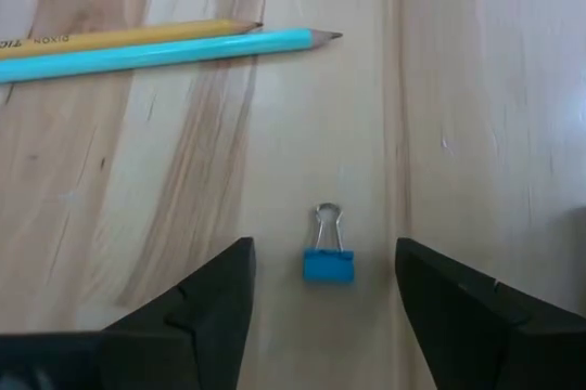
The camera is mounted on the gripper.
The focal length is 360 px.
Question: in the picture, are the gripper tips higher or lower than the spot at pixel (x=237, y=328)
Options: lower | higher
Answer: higher

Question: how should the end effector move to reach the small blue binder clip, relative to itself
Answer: left 0.3 centimetres; down 0.2 centimetres; back 0.4 centimetres

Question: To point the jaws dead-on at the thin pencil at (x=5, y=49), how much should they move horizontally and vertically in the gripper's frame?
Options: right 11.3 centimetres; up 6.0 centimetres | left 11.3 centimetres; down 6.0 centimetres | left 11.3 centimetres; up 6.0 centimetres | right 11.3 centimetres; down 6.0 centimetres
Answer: left 11.3 centimetres; up 6.0 centimetres

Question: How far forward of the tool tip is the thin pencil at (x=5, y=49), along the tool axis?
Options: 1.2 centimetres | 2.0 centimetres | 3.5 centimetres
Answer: 3.5 centimetres

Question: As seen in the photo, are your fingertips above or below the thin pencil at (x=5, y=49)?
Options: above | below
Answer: below

